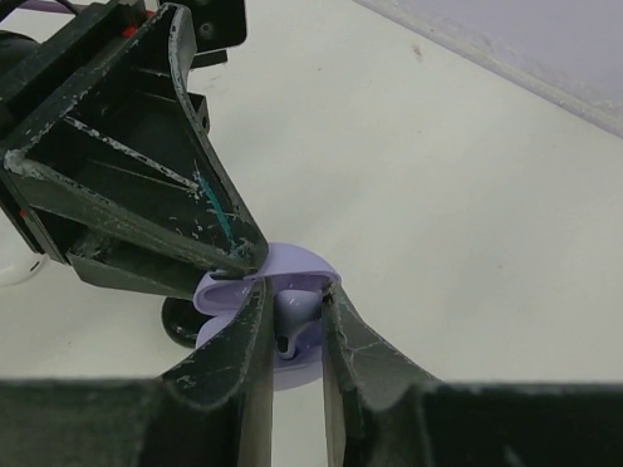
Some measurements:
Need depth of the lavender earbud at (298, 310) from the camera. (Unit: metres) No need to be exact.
0.15 m
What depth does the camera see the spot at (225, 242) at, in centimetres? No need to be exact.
15 cm
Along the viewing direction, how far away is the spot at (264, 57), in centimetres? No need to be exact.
53 cm
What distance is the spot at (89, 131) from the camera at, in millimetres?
154 mm
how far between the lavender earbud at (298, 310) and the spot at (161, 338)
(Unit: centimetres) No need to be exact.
21 cm
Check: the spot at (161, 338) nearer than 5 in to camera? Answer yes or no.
No
